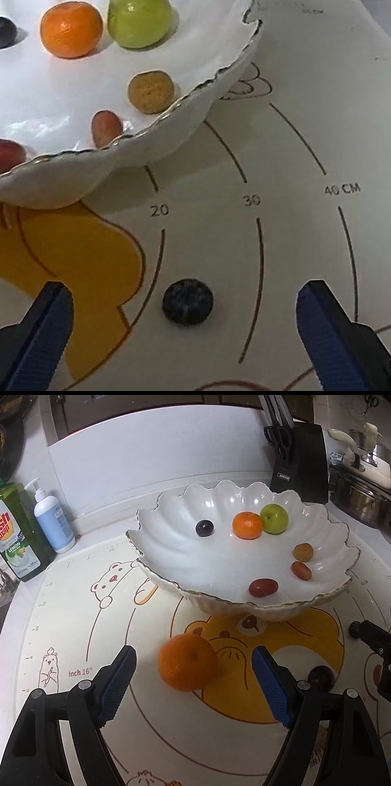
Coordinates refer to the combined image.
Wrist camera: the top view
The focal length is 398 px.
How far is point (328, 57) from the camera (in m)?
0.30
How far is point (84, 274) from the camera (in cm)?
17.9
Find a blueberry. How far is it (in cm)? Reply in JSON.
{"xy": [189, 300], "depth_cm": 15.9}
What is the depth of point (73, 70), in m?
0.26
